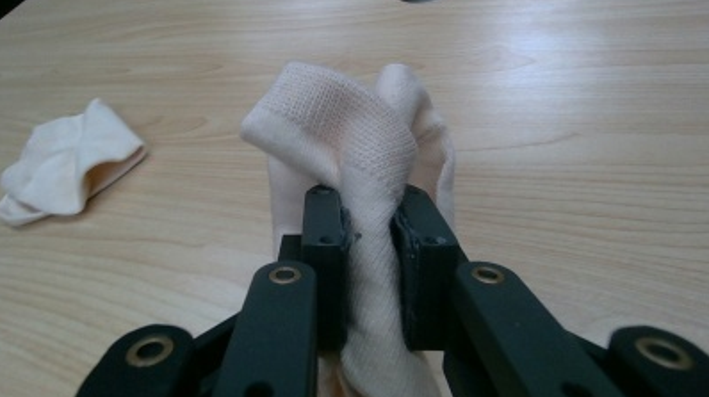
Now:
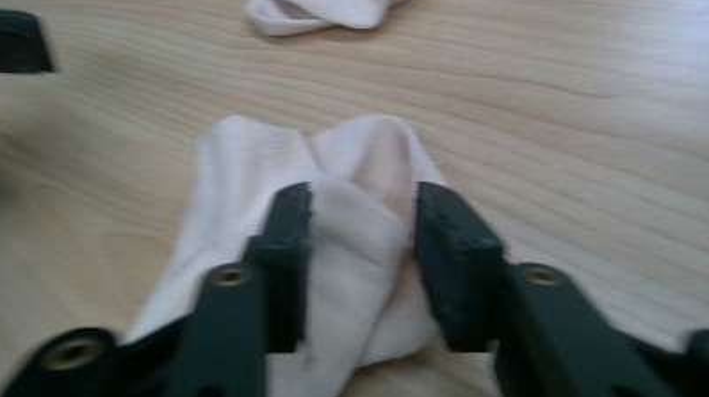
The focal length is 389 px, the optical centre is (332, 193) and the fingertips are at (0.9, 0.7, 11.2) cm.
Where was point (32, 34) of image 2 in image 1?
out of view
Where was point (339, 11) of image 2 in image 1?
[54, 205]
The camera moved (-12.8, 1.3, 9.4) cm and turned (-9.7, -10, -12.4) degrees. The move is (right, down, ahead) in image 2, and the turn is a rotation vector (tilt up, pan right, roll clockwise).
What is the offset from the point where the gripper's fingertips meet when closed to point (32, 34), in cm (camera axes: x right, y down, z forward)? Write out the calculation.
Match in image 1: out of view, so can't triangulate
Depth by eye ~ 15.6 cm
Right of the camera ~ -12.2 cm
Down from the camera ~ -6.5 cm
Offset = (right, down, depth) - fingertips = (-12.2, -6.5, 15.6) - (0.9, 0.7, 11.2) = (-13.1, -7.2, 4.4) cm
Between the fingers? no
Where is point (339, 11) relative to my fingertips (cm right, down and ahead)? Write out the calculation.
Match in image 1: (54, 205)
Lens distortion: small
Corrected for the turn = (54, 205) rotated by (9.7, 10, 12.4) degrees = (152, 93)
Parallax in x = 152 - 339 = -187 px
Pixels from centre = 152 - 332 = -180 px
Depth = (focal length * move right - pixels from centre * move ahead) / parallax = (389 * (-12.8) - (-180) * 9.4) / (-187) = (-4979.2 - (-1692)) / (-187) = -3287.2 / (-187) = 17.6 cm
Right of the camera = (x - centre x) * depth / focal length = (339 - 332) * 17.6 / 389 = 0.3 cm
Down from the camera = (y - centre y) * depth / focal length = (11 - 193) * 17.6 / 389 = -8.2 cm
Offset = (right, down, depth) - fingertips = (0.3, -8.2, 17.6) - (0.9, 0.7, 11.2) = (-0.6, -8.9, 6.4) cm
Between the fingers? no
